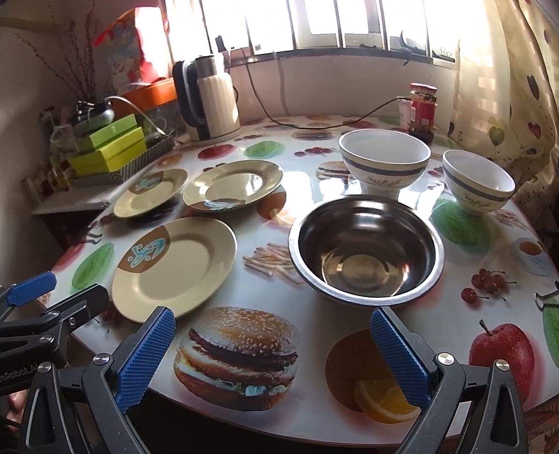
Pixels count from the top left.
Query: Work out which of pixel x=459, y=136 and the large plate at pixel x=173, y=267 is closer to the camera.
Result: large plate at pixel x=173, y=267
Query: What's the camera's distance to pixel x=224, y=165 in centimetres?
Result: 38.0
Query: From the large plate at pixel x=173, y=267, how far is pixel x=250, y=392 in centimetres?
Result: 15.3
